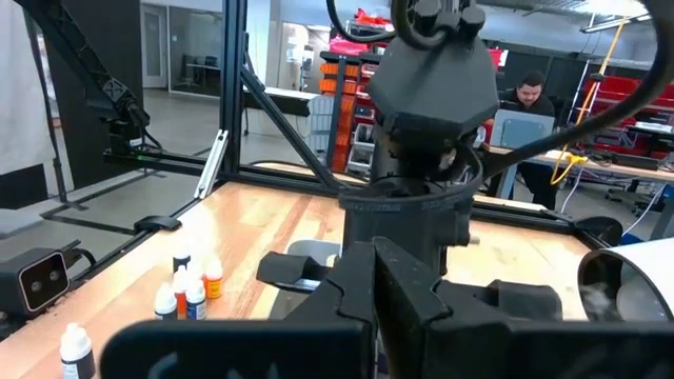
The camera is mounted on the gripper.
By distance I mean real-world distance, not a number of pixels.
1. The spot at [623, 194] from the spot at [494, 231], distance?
roughly 4.06 m
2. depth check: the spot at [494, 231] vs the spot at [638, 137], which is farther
the spot at [638, 137]
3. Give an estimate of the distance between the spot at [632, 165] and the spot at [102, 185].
roughly 3.77 m
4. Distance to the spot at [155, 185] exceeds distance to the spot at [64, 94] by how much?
roughly 0.62 m
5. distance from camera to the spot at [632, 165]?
roughly 2.17 m
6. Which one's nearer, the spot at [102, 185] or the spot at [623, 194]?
the spot at [102, 185]
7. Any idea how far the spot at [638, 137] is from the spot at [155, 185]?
roughly 4.65 m
